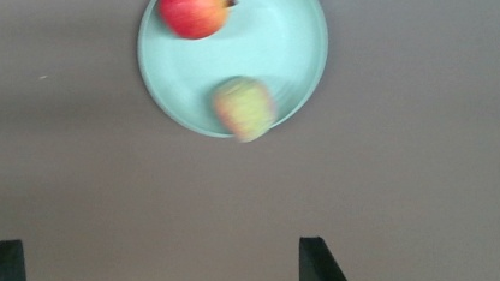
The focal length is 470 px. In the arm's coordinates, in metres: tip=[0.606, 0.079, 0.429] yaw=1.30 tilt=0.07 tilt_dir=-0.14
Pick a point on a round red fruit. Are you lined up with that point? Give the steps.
Round red fruit: at (192, 6)
Going straight down, the gripper lands at: (177, 63)
Gap right in the picture ≈ 0.019 m
Gap up in the picture ≈ 0.073 m
Picture right, in the arm's axes = (cos(yaw), sin(yaw)) = (cos(1.30), sin(1.30)) = (0.267, 0.964)
Picture up, in the arm's axes = (-sin(yaw), cos(yaw)) = (-0.964, 0.267)
Move = gap right × picture right + gap up × picture up = 0.019 × (0.267, 0.964) + 0.073 × (-0.964, 0.267) = (-0.065, 0.038) m
New position = tip + move = (0.606, 0.079) + (-0.065, 0.038) = (0.541, 0.117) m
Distance to move = √((-0.065)² + 0.038²) = 0.075 m
Lined up (within 0.02 m)? 0.075 ≥ 0.02, so no
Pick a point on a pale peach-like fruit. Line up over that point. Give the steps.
Pale peach-like fruit: at (243, 108)
Going straight down, the gripper lands at: (177, 63)
Gap right in the picture ≈ 0.076 m
Gap up in the picture ≈ -0.044 m
Picture right, in the arm's axes = (cos(yaw), sin(yaw)) = (cos(1.30), sin(1.30)) = (0.267, 0.964)
Picture up, in the arm's axes = (-sin(yaw), cos(yaw)) = (-0.964, 0.267)
Move = gap right × picture right + gap up × picture up = 0.076 × (0.267, 0.964) + (-0.044) × (-0.964, 0.267) = (0.063, 0.062) m
New position = tip + move = (0.606, 0.079) + (0.063, 0.062) = (0.669, 0.141) m
Distance to move = √(0.063² + 0.062²) = 0.088 m
Lined up before the move (within 0.02 m)? 0.088 ≥ 0.02, so no
